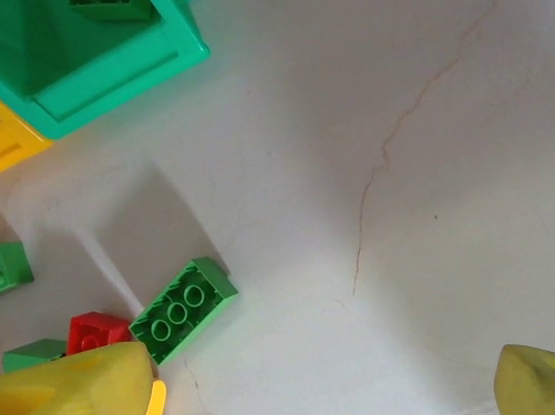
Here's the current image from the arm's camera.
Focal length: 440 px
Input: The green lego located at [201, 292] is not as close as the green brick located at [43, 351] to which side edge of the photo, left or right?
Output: left
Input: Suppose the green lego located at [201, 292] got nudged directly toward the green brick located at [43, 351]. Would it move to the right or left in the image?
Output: left
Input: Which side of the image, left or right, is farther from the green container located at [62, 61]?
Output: right
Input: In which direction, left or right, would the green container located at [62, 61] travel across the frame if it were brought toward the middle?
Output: right
